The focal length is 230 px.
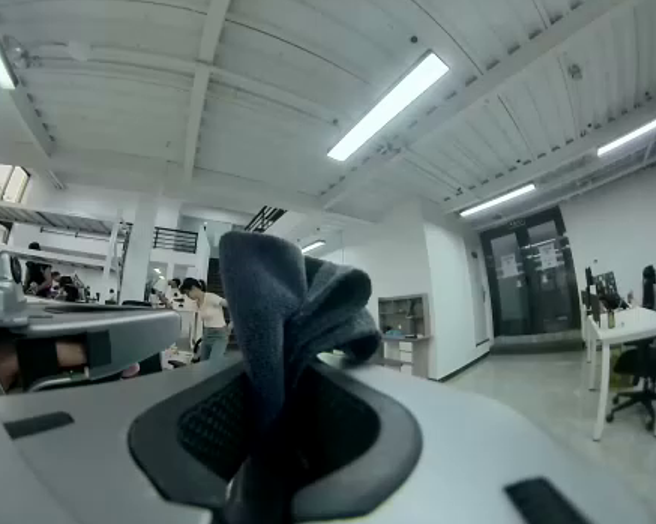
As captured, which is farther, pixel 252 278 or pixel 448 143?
pixel 448 143

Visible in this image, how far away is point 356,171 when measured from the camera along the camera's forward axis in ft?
9.767

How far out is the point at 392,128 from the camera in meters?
2.266

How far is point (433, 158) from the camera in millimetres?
2843

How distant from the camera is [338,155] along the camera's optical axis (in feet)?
6.553

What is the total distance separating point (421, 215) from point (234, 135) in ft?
10.224

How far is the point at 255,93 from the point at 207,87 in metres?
0.453

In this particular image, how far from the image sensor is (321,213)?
3768 mm

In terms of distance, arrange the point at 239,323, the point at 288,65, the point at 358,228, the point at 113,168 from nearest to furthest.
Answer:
the point at 239,323 → the point at 288,65 → the point at 113,168 → the point at 358,228

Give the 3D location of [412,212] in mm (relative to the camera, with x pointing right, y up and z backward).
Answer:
(1481, 836, -3895)

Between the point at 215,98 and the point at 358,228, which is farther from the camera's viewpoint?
the point at 358,228

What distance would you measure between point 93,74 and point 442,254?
521.7 centimetres

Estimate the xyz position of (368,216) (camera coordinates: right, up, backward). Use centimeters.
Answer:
(80.1, 86.4, -439.8)

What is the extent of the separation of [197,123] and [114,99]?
960 millimetres

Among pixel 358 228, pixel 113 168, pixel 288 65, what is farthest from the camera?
pixel 358 228

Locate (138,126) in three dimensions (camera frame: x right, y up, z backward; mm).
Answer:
(-2039, 1497, -1680)

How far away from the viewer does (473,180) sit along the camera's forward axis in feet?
11.328

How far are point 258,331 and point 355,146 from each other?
6.886ft

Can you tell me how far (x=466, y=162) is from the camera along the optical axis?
9.696 ft

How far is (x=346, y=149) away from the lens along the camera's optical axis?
1.915 metres

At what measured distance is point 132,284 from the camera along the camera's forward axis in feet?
6.708

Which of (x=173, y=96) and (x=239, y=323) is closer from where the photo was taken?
(x=239, y=323)

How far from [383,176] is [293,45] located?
2259mm
